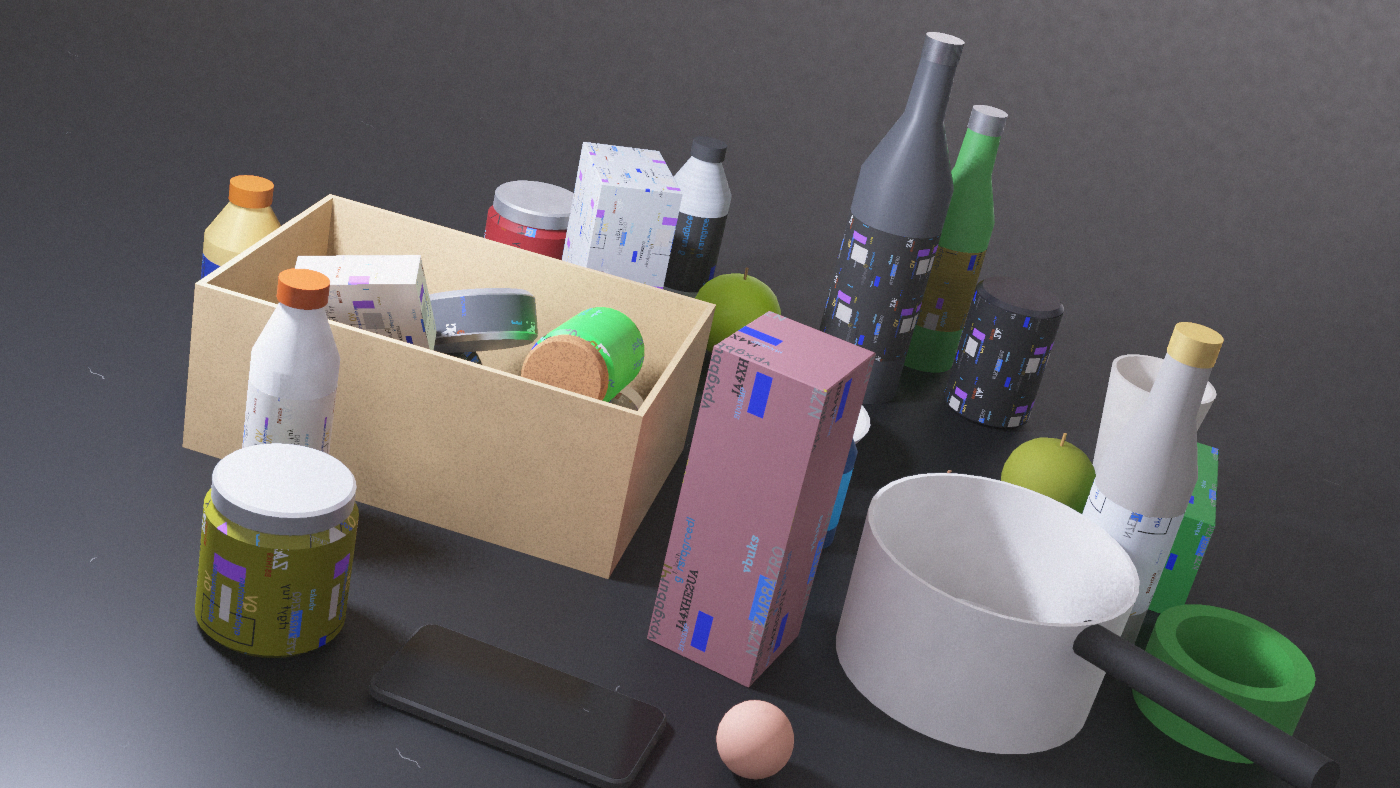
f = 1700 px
Pick the farther one: the box at (758, 494) or the can at (483, 319). the can
Next, the distance between the phone at (520, 706) and the box at (758, 494). 17.9 cm
Which one is closer up, the surface at (1147, 578) or the jar at (276, 550)? the jar at (276, 550)
Tell me how far into the scene the phone at (520, 706) sits, measured from the camera. 94.3 cm
Depth reading at the surface at (1322, 733)? 110.0 cm
Next: depth of the surface at (1288, 38) minus depth of the surface at (701, 186). 178.3 cm
Where along the depth axis is the surface at (895, 381), counting from the camera? 141.2 cm
Of the surface at (1178, 403) and the surface at (946, 127), which sits deeper in the scene? the surface at (946, 127)
